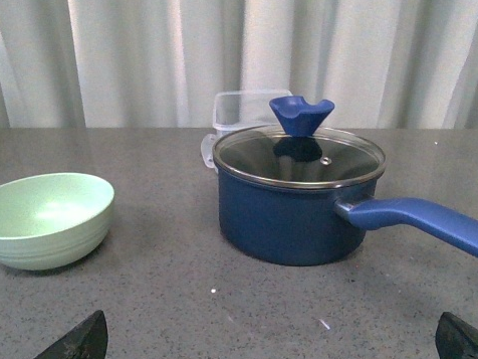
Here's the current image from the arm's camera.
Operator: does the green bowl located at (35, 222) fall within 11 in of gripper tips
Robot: Nope
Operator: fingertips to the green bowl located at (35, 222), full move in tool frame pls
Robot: 8.7 in to the left; 5.4 in down; 11.8 in forward
